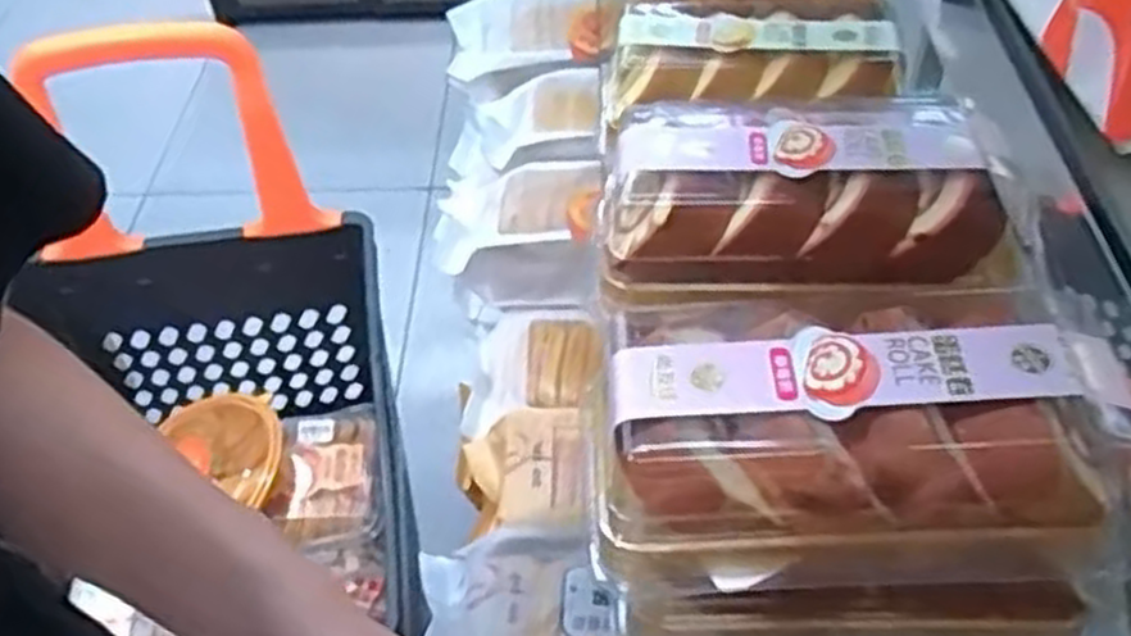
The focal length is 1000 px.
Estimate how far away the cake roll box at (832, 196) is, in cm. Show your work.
Edges: (604, 202), (997, 191)
Actual size ≈ 19.0 cm
Apparent size = √((997 - 604)² + (202 - 191)²) = 393 px
Distance from the camera = focal length · actual size / apparent size = 1000 · 19.0 / 393 = 48.3 cm
